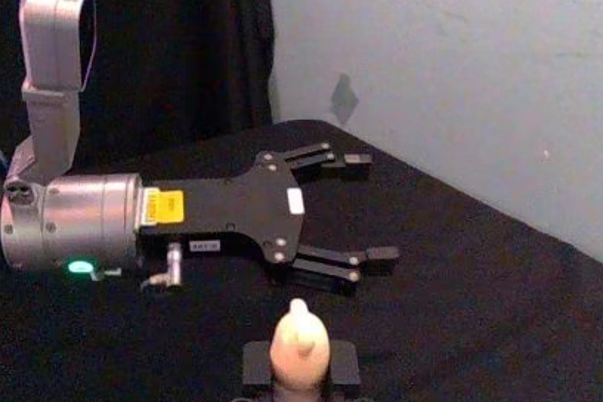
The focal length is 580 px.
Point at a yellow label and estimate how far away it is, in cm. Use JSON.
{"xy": [164, 204], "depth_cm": 34.5}
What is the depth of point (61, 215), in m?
0.323
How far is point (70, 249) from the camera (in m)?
0.325
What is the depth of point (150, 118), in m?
0.966
